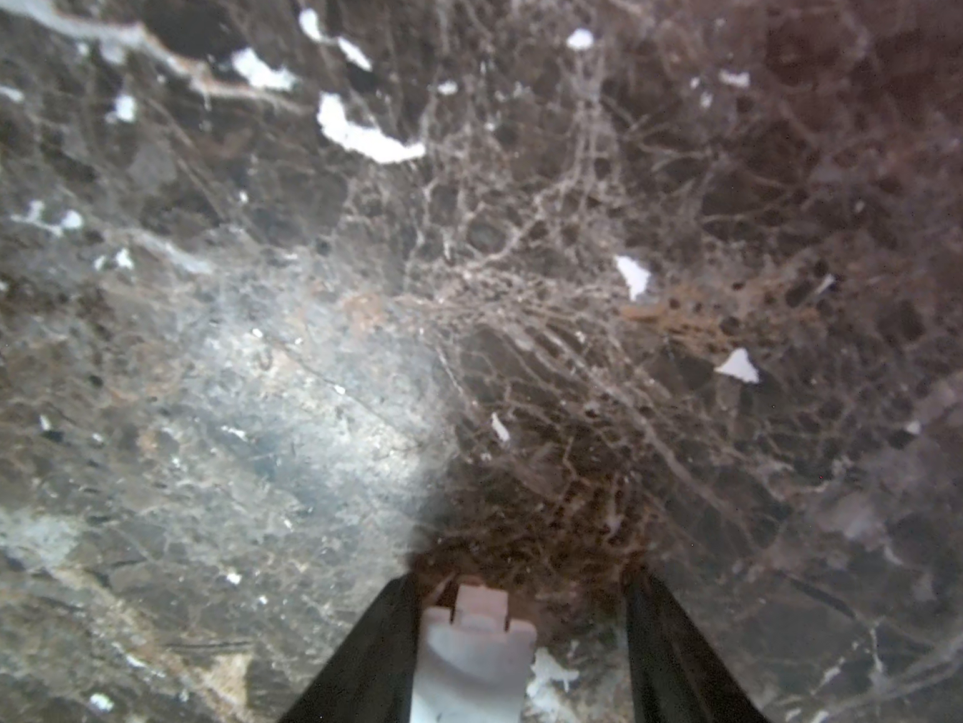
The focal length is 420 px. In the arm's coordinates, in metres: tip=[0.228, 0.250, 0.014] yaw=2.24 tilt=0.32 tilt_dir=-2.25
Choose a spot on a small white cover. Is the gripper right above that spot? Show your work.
Small white cover: at (475, 649)
Where the gripper would land: (514, 602)
Error right in the image: about -0.008 m
Error up in the image: about -0.005 m
Image right, in the arm's axes = (cos(yaw), sin(yaw)) = (cos(2.24), sin(2.24)) = (-0.620, 0.784)
Image up, in the arm's axes = (-sin(yaw), cos(yaw)) = (-0.784, -0.620)
Move = error right * image right + error up * image up = -0.008 * (-0.620, 0.784) + (-0.005) * (-0.784, -0.620) = (0.009, -0.003) m
Target = tip + move = (0.228, 0.250) + (0.009, -0.003) = (0.237, 0.247) m
Distance to move = sqrt(0.009^2 + (-0.003)^2) = 0.009 m
Lined up (within 0.02 m)? 0.009 < 0.02, so yes
